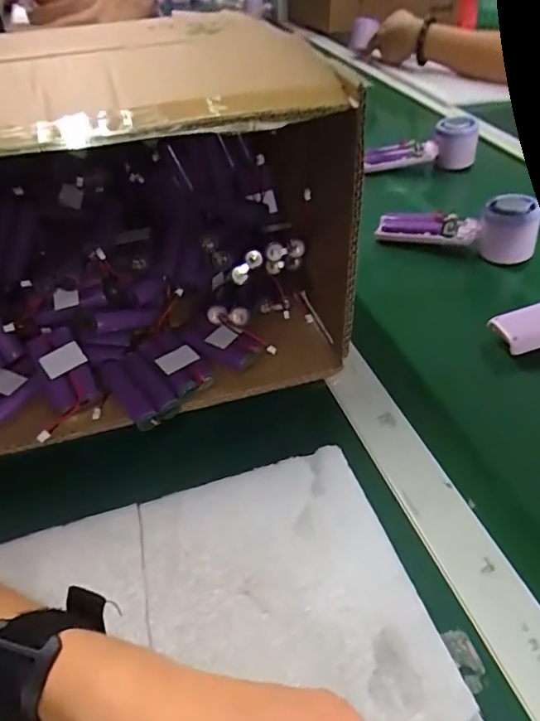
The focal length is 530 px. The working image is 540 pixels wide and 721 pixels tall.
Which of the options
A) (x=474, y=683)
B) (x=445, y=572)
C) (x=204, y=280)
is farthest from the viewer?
(x=204, y=280)

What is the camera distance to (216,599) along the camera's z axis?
0.971 ft

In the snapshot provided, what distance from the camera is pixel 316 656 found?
0.277 meters

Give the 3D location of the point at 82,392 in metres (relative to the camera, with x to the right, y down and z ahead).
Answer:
(-0.144, 0.024, 0.404)

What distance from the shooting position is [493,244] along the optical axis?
561mm

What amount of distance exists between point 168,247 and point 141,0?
0.872 metres

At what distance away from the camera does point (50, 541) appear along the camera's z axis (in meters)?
0.328

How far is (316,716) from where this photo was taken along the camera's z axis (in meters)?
0.201

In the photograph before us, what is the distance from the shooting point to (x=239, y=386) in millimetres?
424

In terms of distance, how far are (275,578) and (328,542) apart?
39 millimetres

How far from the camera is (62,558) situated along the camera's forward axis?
0.319 metres

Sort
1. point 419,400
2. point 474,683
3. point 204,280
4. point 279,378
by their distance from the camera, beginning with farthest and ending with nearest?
point 419,400 → point 204,280 → point 279,378 → point 474,683

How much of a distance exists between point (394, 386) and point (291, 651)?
1.032 ft

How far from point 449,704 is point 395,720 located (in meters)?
0.028

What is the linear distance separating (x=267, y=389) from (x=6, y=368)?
0.208 m

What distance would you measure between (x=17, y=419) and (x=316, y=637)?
258mm

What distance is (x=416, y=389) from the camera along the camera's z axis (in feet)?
1.778

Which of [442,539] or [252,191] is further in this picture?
[252,191]

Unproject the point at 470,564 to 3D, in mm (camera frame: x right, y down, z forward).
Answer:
(121, 123, 319)

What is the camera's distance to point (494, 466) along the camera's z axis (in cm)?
57.4

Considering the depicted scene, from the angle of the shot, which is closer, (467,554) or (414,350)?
(467,554)

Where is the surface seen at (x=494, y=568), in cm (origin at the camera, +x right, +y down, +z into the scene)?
(13.4, 12.5, 31.6)

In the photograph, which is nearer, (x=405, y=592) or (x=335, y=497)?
(x=405, y=592)
